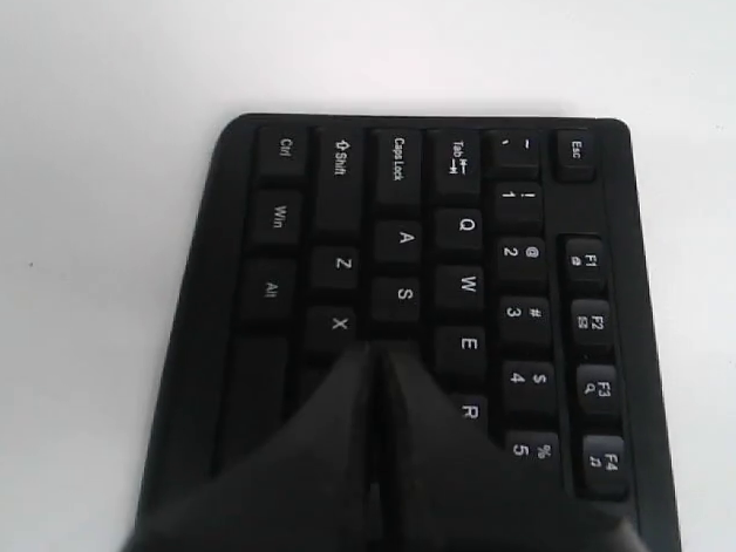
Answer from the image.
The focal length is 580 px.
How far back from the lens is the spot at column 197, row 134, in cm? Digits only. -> 21.0
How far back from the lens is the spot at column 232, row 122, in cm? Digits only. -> 19.8
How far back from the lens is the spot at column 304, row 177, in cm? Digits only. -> 18.6
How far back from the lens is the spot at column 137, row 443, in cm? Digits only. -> 17.9
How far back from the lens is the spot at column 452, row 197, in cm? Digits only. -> 18.2
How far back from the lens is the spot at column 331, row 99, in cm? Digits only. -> 21.5
